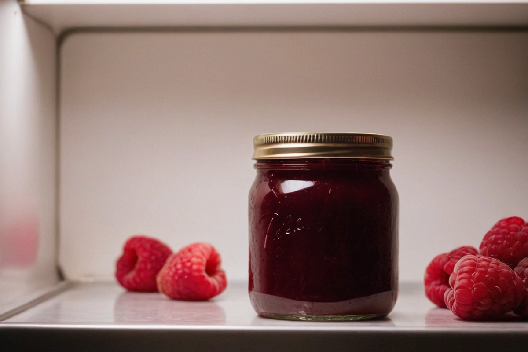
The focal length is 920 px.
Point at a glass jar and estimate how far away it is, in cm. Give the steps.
Pixel: (323, 226)
Endpoints: (323, 134), (323, 320)
Span in pixels = 320 − 134 = 186 px
True span ≈ 8.4 cm
Depth = focal length × true span / span in pixels = 920 × 8.4 / 186 = 41.5 cm
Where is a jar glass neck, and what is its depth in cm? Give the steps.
Pixel: (322, 164)
Endpoints: (254, 164), (391, 164)
Span in pixels = 391 − 254 = 137 px
True span ≈ 6.3 cm
Depth = focal length × true span / span in pixels = 920 × 6.3 / 137 = 42.3 cm
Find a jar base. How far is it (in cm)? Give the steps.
Pixel: (321, 317)
Endpoints: (258, 314), (384, 316)
Span in pixels = √((384 − 258)² + (316 − 314)²) = 126 px
True span ≈ 5.7 cm
Depth = focal length × true span / span in pixels = 920 × 5.7 / 126 = 41.6 cm
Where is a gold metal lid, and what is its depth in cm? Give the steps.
Pixel: (322, 145)
Endpoints: (253, 144), (391, 145)
Span in pixels = √((391 − 253)² + (145 − 144)²) = 138 px
True span ≈ 6.3 cm
Depth = focal length × true span / span in pixels = 920 × 6.3 / 138 = 42.0 cm
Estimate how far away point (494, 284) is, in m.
0.41
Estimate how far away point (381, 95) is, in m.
0.58
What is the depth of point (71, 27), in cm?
58.0
